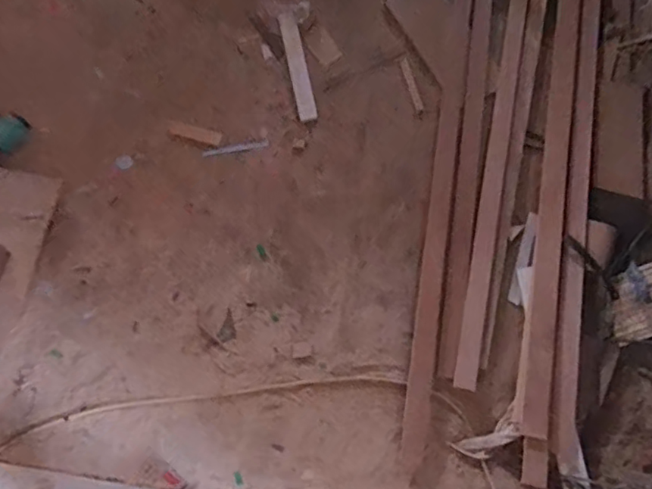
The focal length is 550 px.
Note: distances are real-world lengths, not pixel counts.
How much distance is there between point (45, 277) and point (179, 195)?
0.399 m

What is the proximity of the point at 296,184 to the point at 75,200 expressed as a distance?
0.598 meters

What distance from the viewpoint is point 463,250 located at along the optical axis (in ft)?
4.696

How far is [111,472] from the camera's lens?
1217 mm

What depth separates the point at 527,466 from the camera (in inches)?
48.48

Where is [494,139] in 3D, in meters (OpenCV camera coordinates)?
(0.474, -0.295, 1.534)

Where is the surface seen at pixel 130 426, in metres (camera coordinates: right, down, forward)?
(-0.453, 0.423, 1.268)

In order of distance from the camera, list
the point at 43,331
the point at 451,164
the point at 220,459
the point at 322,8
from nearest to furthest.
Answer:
the point at 220,459, the point at 43,331, the point at 451,164, the point at 322,8

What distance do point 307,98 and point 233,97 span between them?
0.229 m

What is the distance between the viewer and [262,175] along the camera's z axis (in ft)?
5.096

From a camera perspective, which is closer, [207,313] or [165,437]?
[165,437]

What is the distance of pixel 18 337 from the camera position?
52.51 inches

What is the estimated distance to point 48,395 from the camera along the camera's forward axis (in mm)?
1293

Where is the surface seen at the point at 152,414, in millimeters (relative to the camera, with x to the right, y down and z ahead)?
(-407, 399, 1281)

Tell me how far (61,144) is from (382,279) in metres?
1.077

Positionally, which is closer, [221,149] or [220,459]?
[220,459]

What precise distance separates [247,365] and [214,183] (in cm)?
52.8

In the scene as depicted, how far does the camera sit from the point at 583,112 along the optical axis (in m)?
1.579

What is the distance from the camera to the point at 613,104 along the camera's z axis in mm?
1573

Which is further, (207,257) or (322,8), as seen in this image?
(322,8)

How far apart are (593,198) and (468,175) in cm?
34.1

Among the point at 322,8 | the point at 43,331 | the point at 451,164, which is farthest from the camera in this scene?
the point at 322,8

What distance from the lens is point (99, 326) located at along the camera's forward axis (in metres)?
1.366
